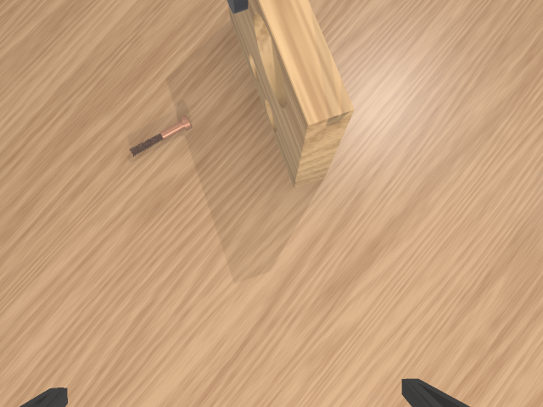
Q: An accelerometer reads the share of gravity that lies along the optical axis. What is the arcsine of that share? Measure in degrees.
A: 78°
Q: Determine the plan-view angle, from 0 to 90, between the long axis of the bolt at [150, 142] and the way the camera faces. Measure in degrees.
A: 57°
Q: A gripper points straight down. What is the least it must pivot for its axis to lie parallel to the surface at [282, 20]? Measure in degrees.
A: 90°
